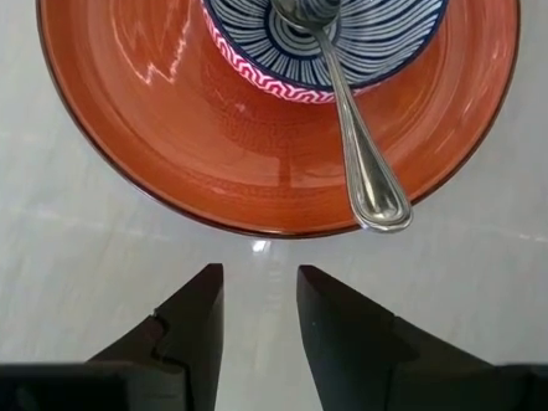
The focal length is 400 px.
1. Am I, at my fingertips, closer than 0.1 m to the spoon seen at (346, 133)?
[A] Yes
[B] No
[A] Yes
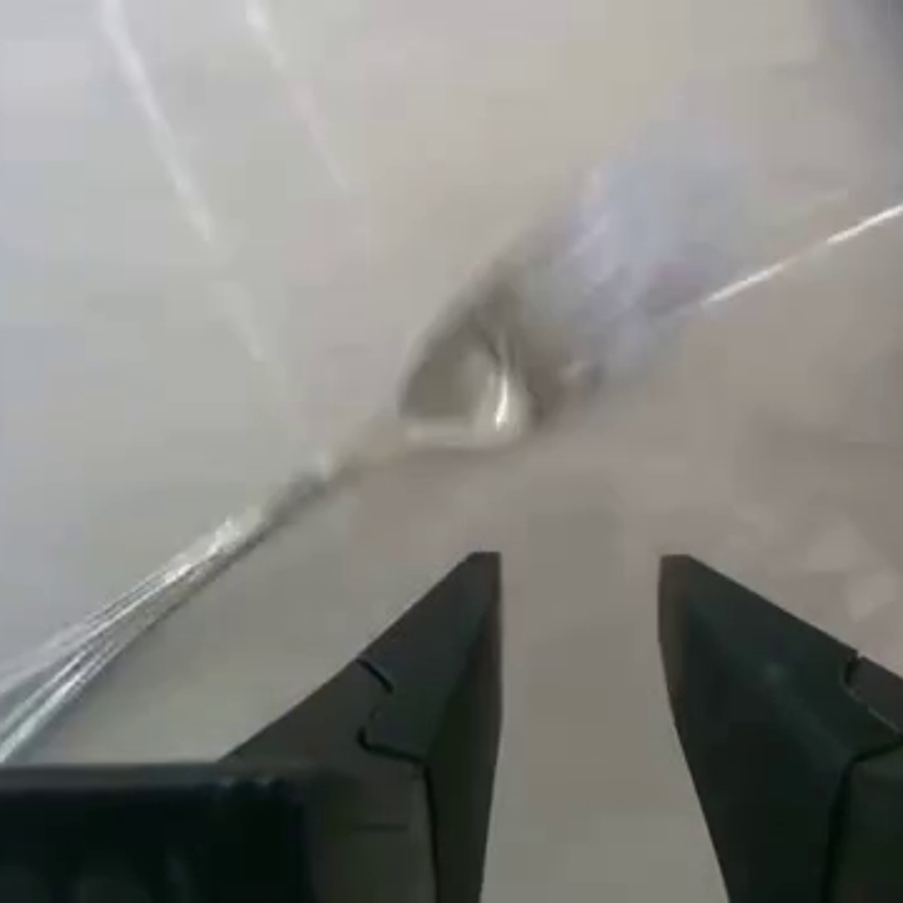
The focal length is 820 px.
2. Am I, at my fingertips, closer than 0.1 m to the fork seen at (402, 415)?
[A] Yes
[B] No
[A] Yes
